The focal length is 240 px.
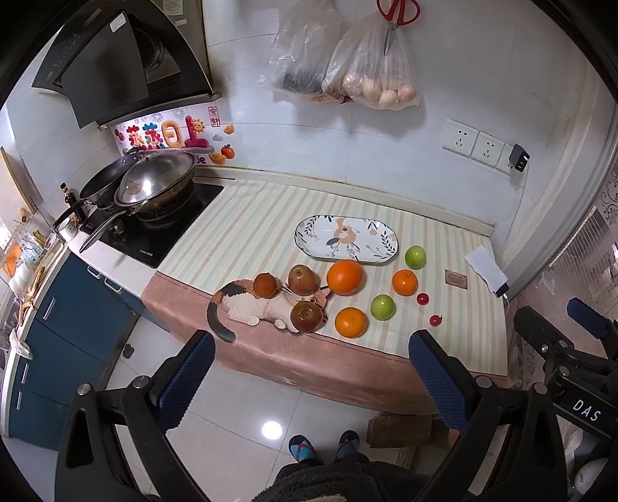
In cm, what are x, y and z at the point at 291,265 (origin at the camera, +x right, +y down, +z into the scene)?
(-4.9, 1.0, 60.0)

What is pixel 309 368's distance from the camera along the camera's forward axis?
0.443m

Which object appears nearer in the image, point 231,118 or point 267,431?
point 231,118

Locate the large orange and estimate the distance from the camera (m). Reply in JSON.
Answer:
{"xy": [345, 276], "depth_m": 0.505}

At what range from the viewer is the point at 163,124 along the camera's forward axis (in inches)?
28.50

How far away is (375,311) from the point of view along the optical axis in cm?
48.1

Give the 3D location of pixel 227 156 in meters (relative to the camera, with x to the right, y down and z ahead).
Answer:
(-0.316, -0.400, 0.798)

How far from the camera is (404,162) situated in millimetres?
618

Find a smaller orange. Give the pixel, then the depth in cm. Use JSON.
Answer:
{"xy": [404, 282], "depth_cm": 51.7}

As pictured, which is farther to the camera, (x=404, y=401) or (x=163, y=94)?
(x=163, y=94)

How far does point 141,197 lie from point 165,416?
0.721m

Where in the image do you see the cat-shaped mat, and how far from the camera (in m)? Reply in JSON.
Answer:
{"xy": [251, 307], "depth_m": 0.526}

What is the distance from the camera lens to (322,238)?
2.121 feet

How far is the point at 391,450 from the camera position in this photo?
85.1cm

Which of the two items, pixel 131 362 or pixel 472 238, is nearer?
pixel 472 238

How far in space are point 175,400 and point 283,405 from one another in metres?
1.184

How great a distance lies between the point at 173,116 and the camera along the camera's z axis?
68.6 cm

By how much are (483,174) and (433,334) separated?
49.0 centimetres

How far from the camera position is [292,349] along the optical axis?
0.465m

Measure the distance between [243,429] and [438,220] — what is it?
128.0cm

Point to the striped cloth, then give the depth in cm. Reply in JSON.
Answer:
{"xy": [247, 223], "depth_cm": 69.8}
